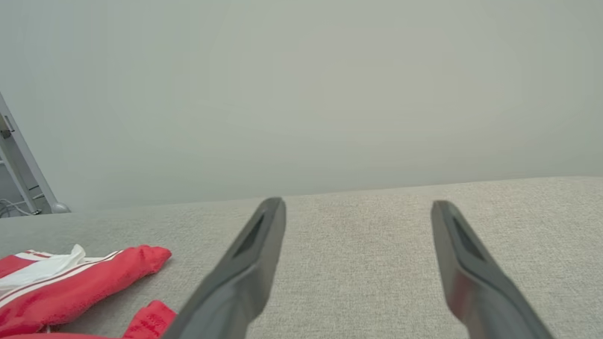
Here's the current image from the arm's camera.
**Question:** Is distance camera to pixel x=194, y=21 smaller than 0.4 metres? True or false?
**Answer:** false

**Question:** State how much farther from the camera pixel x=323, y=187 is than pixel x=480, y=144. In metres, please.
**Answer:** 0.110 metres

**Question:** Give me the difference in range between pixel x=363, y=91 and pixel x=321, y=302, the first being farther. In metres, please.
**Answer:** 0.303 metres

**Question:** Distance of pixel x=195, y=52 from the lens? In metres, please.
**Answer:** 0.635 metres

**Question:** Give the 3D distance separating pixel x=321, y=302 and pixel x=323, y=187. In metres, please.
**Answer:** 0.411 metres

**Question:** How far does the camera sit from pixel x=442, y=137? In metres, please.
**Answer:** 0.592 metres

